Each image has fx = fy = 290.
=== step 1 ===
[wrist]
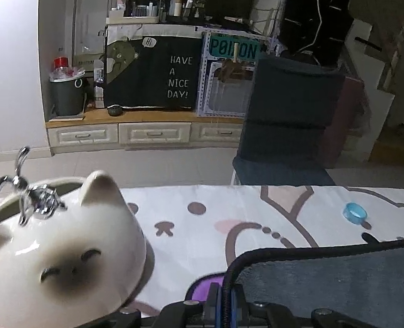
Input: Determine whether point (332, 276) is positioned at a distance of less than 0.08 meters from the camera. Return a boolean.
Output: false
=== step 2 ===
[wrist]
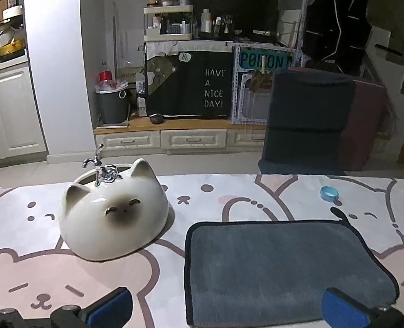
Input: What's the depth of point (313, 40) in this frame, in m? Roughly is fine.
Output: 1.7 meters
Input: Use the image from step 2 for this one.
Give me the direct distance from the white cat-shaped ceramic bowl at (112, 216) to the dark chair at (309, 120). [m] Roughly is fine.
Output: 1.0 meters
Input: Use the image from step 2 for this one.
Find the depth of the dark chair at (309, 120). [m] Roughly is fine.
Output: 1.2 meters
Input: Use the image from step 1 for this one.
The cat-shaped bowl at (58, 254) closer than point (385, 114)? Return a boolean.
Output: true
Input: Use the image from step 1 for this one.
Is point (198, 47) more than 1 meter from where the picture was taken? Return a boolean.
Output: true
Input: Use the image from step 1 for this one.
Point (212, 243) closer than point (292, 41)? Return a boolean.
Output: true
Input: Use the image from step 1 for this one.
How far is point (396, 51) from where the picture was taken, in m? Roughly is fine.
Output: 1.8 meters
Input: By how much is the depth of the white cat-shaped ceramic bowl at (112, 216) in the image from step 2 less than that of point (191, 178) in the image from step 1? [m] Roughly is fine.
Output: 1.4 meters
